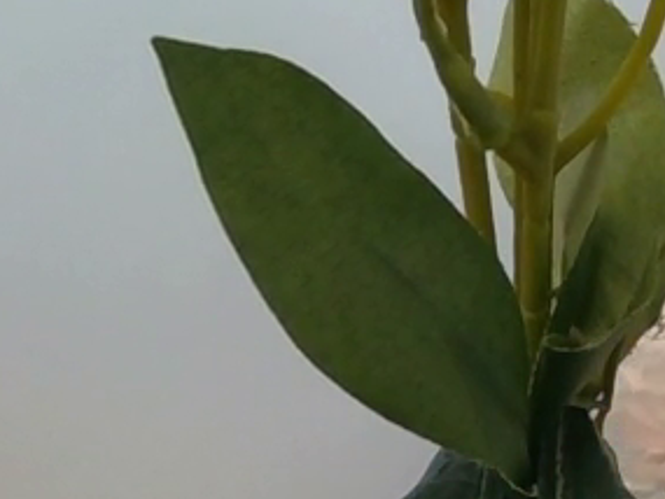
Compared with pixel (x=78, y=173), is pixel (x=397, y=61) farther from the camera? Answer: No.
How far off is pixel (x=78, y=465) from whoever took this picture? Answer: About 18.0 inches.
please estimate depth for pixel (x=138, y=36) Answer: About 16.7 inches.
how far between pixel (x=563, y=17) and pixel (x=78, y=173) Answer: About 14.1 inches.
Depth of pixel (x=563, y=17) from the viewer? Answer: About 4.3 inches.
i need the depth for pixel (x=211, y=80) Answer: About 3.9 inches.
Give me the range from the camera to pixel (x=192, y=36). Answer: About 16.3 inches.
